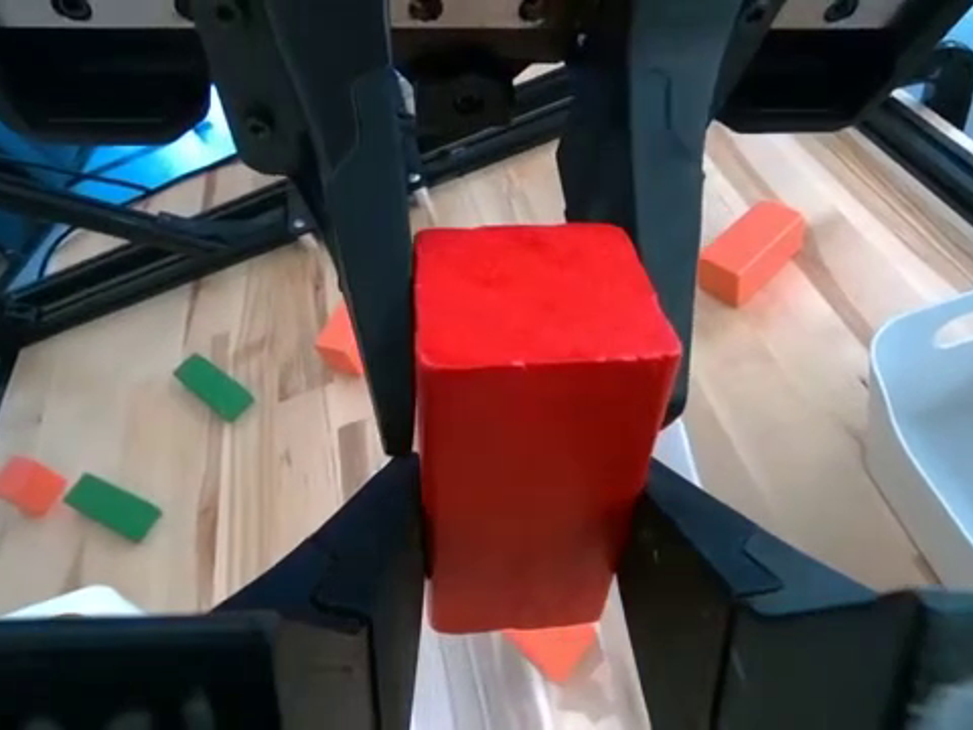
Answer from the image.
Q1. The orange block seen at (x=751, y=252) less wide than 2 cm? Reply YES or NO.
A1. NO

Q2. How wide does the hand have to open to take the red block seen at (x=548, y=347)? (Unit: centimeters)
A2. 2.9

Q3. Which has more distance from the camera: the green block seen at (x=102, y=499) or the red block seen at (x=548, y=347)?
A3. green block

Q4. Report the longest visible dimension of the orange block seen at (x=751, y=252). (Unit: centimeters)
A4. 6.9

Q5. Please tell me how long the red block seen at (x=548, y=347) is. (Unit: centimeters)
A5. 6.2

Q6. How far does the green block seen at (x=102, y=499) sit from the orange-red block seen at (x=337, y=347)? (Unit: centimeters)
A6. 19.4

